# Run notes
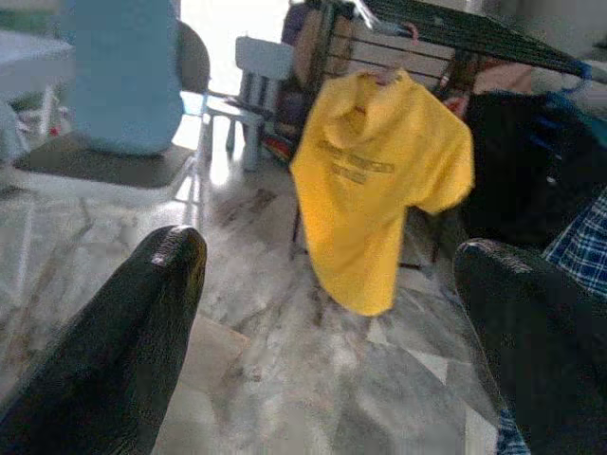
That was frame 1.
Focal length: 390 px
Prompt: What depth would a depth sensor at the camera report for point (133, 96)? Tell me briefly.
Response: Around 935mm.

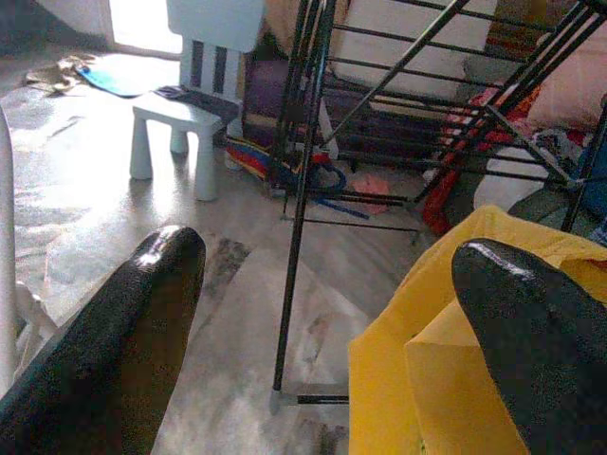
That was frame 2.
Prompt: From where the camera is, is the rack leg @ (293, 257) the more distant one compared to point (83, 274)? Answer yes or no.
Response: No

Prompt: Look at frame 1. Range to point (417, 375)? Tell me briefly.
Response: About 1046mm.

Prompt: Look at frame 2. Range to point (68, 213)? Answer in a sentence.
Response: The camera is 1077mm from point (68, 213).

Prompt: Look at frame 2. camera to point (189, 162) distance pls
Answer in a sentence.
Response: Its depth is about 1364mm.

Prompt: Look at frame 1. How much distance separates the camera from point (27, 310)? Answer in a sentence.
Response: It's about 969mm away.

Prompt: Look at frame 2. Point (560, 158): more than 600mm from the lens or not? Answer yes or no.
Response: Yes

